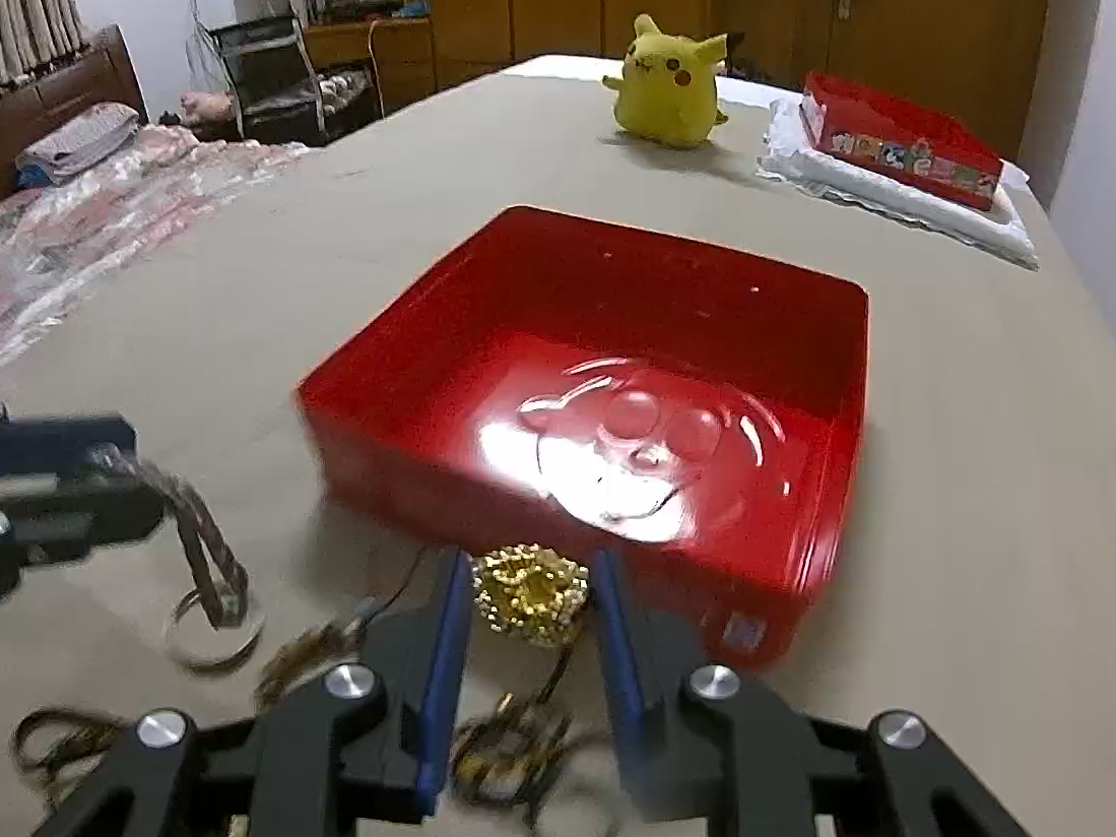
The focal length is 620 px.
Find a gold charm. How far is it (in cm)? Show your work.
Position in the image: (527, 590)
Endpoints: (516, 636), (538, 547)
Apparent span = √((538 - 516)² + (636 - 547)²) = 92 px
Physical span ≈ 1.8 cm
Distance from the camera = focal length × physical span / apparent span = 620 × 1.8 / 92 = 12.1 cm
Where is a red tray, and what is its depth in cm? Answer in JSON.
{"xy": [578, 384], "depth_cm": 37.7}
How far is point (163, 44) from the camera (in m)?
2.13
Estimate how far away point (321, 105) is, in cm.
213.5
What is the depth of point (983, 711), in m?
0.20
